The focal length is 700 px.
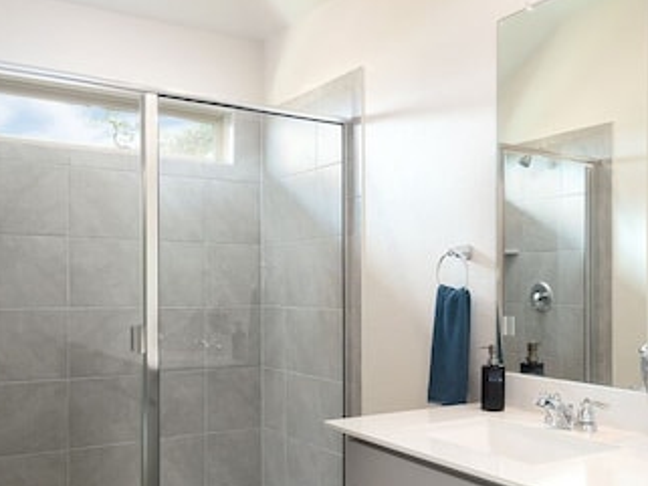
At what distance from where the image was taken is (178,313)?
10.0 ft

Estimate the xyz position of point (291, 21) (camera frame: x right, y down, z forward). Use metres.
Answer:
(-0.14, -1.07, 3.49)

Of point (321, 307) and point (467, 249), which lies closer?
point (467, 249)

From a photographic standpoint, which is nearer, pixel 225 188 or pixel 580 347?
pixel 580 347

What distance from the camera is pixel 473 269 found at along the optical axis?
2322 millimetres

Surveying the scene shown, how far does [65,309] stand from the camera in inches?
118

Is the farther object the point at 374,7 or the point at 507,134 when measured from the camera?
the point at 374,7

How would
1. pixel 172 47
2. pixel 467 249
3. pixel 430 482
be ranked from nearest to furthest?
pixel 430 482
pixel 467 249
pixel 172 47

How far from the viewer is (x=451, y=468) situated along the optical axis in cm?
149

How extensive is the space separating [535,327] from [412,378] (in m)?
0.61

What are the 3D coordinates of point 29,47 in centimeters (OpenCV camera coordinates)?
(-129, -86, 330)

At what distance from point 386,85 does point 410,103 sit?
181mm

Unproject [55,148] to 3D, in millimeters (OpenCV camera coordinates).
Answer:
(-1089, -383, 3021)

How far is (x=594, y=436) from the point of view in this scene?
1.72 metres

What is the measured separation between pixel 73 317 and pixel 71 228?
1.21ft

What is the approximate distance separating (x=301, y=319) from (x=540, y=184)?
56.5 inches

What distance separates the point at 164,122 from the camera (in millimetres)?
2868

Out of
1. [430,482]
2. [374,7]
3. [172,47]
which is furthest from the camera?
[172,47]

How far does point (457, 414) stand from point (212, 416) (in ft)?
5.07

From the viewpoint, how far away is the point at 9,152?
9.65ft

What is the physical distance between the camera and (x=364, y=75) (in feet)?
9.59

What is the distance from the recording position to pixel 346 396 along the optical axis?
2.94 m

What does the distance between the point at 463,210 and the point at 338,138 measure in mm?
875
